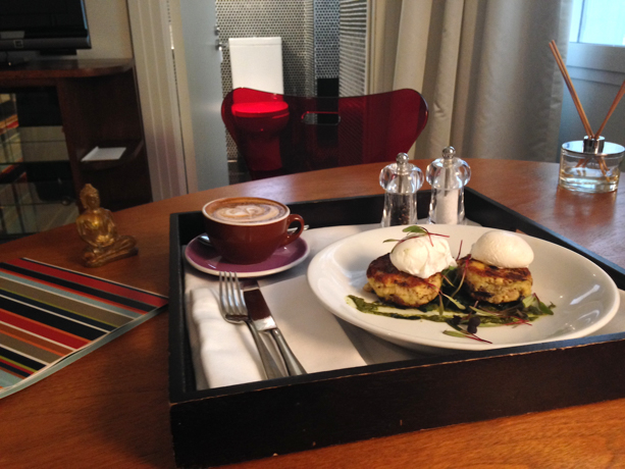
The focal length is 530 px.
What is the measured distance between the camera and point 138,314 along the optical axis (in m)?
0.57

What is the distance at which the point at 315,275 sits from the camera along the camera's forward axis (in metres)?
0.56

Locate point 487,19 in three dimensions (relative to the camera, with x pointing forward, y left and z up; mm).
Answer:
(1923, -637, 779)

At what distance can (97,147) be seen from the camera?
2064 mm

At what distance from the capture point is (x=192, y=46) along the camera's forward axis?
2.35 m

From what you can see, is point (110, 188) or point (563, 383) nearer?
point (563, 383)

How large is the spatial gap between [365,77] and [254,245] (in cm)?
197

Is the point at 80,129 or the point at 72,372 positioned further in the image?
the point at 80,129

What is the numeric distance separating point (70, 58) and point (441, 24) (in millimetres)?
1472

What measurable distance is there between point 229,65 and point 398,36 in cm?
255

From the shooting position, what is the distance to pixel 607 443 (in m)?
0.39

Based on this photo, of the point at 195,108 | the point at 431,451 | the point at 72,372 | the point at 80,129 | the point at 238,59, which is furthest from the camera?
the point at 238,59

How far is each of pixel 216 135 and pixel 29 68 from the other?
1423 mm

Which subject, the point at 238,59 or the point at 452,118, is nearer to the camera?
the point at 452,118

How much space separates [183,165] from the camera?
88.4 inches

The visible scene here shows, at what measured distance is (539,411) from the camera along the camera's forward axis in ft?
1.38

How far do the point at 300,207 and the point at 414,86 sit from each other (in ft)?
4.86

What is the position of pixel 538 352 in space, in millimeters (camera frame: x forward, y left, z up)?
(397, -170, -88)

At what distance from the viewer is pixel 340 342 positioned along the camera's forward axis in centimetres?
49

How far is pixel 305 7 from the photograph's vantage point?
4.42 metres

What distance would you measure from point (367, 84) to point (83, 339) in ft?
6.89

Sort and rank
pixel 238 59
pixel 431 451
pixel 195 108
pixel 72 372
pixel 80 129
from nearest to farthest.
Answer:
pixel 431 451 < pixel 72 372 < pixel 80 129 < pixel 195 108 < pixel 238 59

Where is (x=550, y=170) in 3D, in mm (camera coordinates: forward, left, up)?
(1164, -522, 140)
